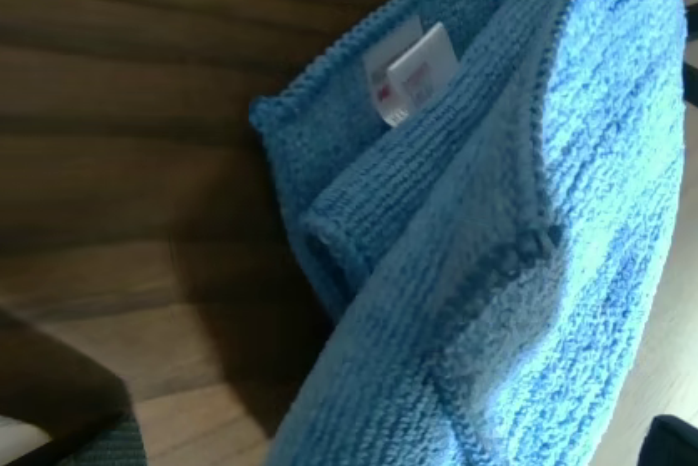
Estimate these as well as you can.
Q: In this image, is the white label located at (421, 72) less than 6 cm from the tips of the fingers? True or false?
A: False
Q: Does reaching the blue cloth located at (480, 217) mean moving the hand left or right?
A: From what I can see, right.
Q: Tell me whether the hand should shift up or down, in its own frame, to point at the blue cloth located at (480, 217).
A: It's up in the gripper's frame.
